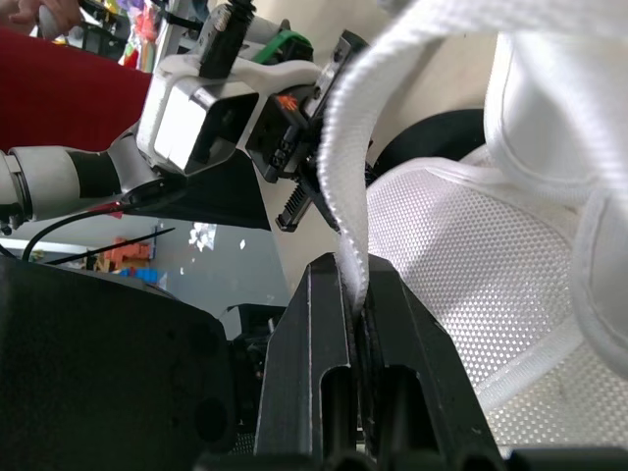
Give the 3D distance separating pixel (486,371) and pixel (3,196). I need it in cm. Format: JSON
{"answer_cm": 34.7}
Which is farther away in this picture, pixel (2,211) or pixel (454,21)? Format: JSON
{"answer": "pixel (2,211)"}
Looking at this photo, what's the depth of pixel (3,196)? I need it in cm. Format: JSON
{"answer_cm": 29.0}
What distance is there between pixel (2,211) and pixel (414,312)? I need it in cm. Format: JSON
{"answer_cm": 34.1}
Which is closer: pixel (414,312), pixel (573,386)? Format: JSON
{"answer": "pixel (414,312)"}
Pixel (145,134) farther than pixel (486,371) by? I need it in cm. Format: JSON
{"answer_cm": 4.8}
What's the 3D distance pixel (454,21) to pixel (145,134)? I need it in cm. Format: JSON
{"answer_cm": 15.8}
